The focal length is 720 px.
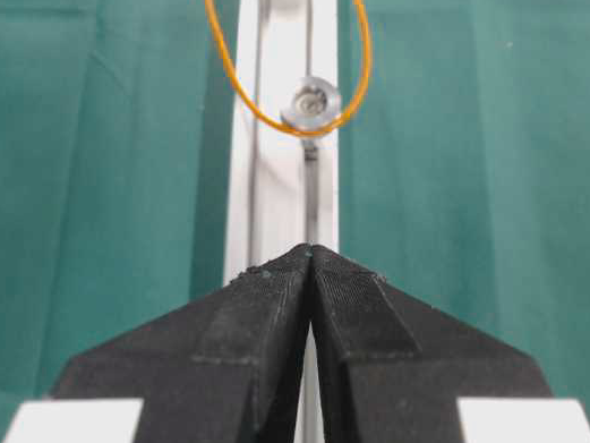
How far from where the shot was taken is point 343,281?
97mm

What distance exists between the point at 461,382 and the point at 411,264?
345 millimetres

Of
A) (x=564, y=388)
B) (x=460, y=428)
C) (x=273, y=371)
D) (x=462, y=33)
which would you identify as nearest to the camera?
(x=460, y=428)

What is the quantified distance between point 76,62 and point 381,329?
43.6 cm

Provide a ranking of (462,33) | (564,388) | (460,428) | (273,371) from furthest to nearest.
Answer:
(462,33) > (564,388) > (273,371) > (460,428)

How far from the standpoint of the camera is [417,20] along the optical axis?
47.8 centimetres

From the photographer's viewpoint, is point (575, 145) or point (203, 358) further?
point (575, 145)

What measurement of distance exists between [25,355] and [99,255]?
0.066 meters

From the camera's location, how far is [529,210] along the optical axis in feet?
1.360

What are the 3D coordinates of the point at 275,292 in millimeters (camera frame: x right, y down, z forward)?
(-2, 9, 89)

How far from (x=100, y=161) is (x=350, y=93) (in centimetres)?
15.9

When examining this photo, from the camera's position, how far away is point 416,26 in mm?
476

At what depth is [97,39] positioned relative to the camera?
0.475 metres

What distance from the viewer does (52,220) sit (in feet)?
1.363

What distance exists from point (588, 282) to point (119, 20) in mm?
336

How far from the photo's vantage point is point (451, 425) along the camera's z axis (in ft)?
0.178

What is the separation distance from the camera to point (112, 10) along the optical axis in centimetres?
48.6

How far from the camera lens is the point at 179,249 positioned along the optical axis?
40.7cm

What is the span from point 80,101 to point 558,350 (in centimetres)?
31.7

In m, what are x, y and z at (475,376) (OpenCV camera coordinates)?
(0.015, 0.013, 0.060)

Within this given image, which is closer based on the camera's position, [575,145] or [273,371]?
[273,371]

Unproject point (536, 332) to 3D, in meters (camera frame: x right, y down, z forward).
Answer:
(0.128, 0.059, 0.381)
